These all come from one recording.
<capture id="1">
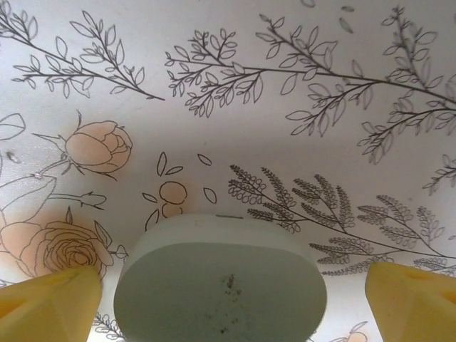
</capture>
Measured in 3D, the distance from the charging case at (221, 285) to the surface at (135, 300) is 1 inch.
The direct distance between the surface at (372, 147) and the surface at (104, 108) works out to 3 inches.
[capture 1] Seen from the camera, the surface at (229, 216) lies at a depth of 4 inches.
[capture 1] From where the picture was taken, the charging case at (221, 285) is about 3 inches away.
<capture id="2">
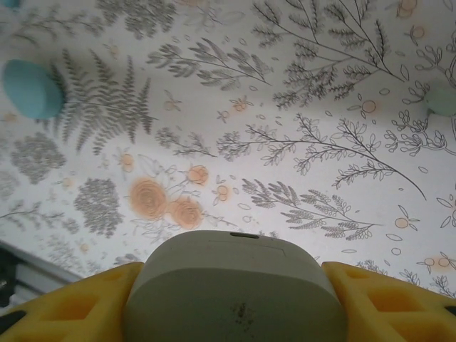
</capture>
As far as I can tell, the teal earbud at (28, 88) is 10 inches from the camera.
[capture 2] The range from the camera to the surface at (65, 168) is 11 inches.
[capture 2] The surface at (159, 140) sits 10 inches from the camera.
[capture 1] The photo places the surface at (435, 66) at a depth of 4 inches.
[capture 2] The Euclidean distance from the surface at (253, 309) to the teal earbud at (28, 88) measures 11 inches.
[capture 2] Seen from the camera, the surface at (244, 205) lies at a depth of 9 inches.
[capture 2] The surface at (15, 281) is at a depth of 13 inches.
